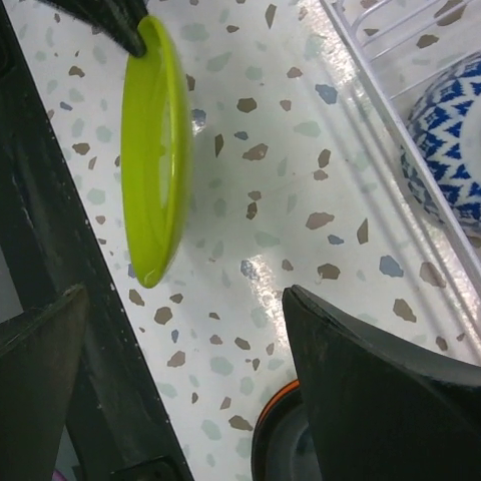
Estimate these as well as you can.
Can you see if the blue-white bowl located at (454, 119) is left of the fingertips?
no
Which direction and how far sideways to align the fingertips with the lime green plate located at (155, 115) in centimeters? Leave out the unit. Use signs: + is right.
-1.9
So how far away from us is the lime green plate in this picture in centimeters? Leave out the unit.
25.1
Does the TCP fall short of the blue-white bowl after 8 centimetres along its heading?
yes
